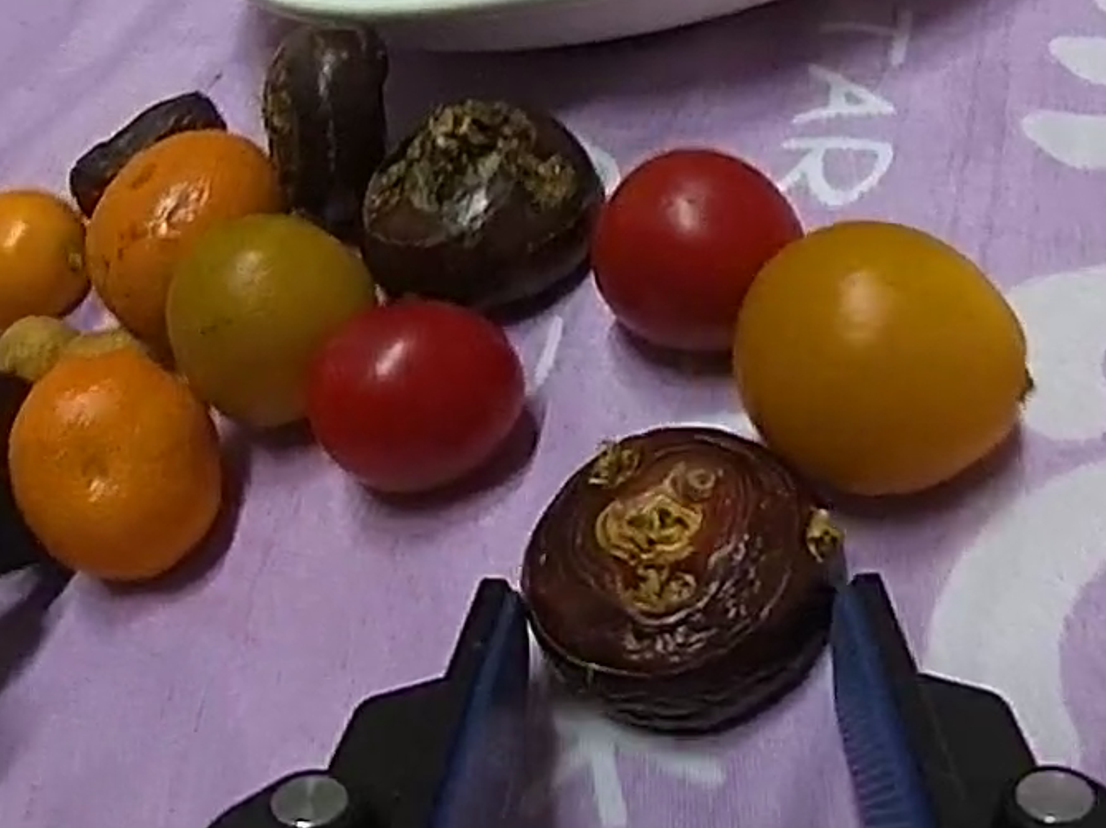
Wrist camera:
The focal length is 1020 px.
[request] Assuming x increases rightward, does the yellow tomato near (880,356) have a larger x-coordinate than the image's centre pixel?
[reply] yes
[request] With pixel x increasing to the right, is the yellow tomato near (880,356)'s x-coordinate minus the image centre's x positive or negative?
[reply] positive
